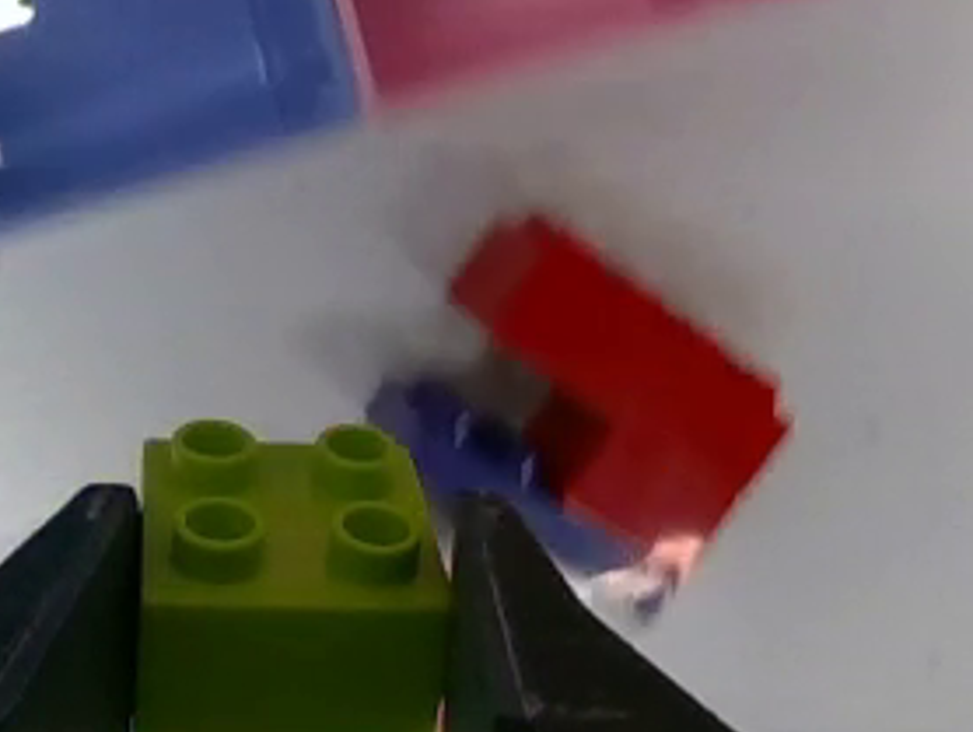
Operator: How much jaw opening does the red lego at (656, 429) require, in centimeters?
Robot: About 3.8 centimeters
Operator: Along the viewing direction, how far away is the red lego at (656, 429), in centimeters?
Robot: About 25.7 centimeters
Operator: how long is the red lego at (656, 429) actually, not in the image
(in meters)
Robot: About 0.068 meters
